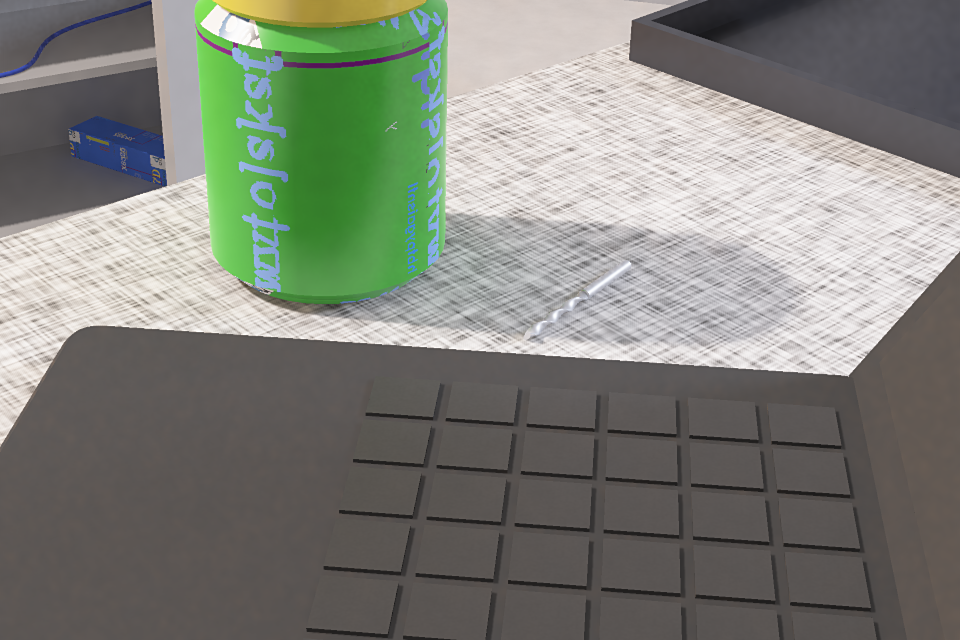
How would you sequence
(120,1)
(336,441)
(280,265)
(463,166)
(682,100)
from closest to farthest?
(336,441) → (280,265) → (463,166) → (682,100) → (120,1)

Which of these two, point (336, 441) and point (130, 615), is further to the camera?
point (336, 441)

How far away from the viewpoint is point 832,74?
59.6cm

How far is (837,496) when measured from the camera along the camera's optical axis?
0.353 m

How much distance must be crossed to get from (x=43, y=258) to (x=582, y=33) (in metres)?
2.843

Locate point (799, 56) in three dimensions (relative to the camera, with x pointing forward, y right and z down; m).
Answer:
(0.611, 0.122, -0.101)

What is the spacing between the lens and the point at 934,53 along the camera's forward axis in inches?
24.31

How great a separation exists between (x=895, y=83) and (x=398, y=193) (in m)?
0.243

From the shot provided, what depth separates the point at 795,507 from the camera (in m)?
0.348

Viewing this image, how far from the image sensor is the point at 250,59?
40.7cm

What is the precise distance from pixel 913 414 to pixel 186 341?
0.585 ft

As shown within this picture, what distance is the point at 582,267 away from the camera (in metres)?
0.468

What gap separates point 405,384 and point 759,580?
0.340 feet

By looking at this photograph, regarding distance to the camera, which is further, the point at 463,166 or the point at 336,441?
the point at 463,166

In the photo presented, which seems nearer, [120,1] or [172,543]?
[172,543]

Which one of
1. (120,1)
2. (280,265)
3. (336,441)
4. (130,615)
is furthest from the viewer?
(120,1)

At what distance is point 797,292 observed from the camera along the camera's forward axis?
458mm

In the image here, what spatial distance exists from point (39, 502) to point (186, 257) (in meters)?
0.136

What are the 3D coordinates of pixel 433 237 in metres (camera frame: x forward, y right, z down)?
(0.451, -0.013, -0.023)

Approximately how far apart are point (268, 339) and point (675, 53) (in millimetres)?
250

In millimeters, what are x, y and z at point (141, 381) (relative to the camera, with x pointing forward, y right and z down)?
(387, -82, 15)

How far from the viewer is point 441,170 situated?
44.6 centimetres

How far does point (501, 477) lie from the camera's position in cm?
35.5
